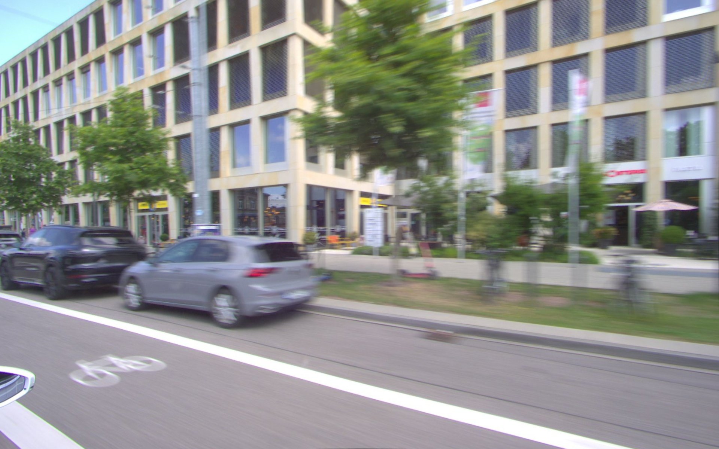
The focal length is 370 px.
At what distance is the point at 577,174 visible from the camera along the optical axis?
1313 centimetres

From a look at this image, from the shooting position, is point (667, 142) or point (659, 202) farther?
point (667, 142)

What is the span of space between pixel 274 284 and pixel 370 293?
3.16 metres

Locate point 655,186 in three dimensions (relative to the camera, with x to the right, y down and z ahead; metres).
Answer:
(16.02, -2.31, 19.93)

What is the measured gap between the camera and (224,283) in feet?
19.2

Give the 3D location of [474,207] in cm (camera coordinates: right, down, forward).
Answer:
(491, -98, 1583)

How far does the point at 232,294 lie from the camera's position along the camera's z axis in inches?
228

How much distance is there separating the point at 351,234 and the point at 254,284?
17505 mm

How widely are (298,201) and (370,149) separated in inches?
427

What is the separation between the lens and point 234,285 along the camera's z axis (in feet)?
18.8

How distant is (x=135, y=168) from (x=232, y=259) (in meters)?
13.4

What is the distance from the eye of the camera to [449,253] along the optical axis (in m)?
15.3

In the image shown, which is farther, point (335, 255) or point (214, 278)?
point (335, 255)

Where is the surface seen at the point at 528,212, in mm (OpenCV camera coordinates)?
(6447, -694, 14052)

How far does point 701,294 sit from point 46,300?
1381 cm

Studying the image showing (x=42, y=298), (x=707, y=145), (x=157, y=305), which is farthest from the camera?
(x=707, y=145)

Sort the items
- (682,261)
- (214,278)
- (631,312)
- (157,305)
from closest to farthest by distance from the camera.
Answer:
(214,278) < (631,312) < (157,305) < (682,261)

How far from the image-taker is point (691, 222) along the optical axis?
22.8 meters

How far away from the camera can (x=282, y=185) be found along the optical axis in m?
20.1

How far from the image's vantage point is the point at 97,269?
27.4 feet

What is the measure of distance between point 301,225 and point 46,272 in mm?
11576

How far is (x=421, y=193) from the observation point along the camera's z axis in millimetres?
17042

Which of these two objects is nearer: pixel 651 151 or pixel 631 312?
pixel 631 312
